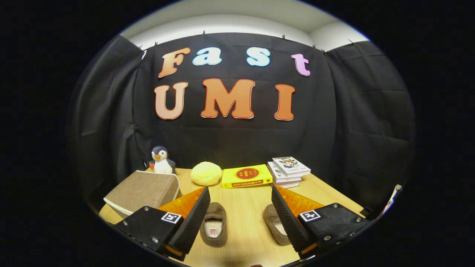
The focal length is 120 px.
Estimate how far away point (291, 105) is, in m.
0.857
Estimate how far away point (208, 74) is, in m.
0.770
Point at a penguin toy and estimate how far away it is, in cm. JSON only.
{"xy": [164, 167], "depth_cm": 58.2}
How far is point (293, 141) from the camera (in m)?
0.906
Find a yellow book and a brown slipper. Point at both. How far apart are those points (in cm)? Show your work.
Yellow book: at (253, 175), depth ≈ 63.4 cm
Brown slipper: at (271, 217), depth ≈ 31.3 cm
Difference in the image plane ≈ 7.7 cm
Depth difference = 63.4 - 31.3 = 32.1 cm
Distance = √(difference in the image plane² + depth difference²) = √(7.7² + 32.1²) = 33.0 cm
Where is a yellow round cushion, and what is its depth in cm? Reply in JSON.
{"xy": [206, 172], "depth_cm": 57.8}
